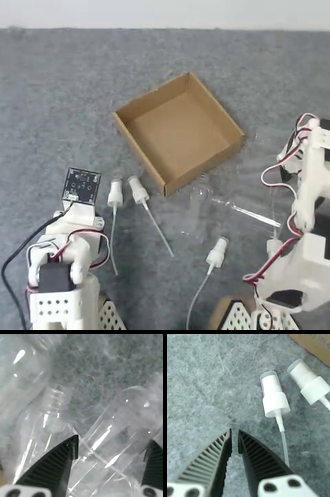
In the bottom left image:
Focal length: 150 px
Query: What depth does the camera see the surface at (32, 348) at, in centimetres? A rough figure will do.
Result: 12 centimetres
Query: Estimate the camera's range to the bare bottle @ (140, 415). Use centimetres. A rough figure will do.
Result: 13 centimetres
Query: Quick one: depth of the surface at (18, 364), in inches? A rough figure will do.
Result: 5 inches
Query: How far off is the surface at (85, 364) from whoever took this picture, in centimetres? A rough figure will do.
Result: 12 centimetres
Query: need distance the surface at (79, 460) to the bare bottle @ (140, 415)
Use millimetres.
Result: 78 millimetres
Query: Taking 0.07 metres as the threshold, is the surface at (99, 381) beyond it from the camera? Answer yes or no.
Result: yes
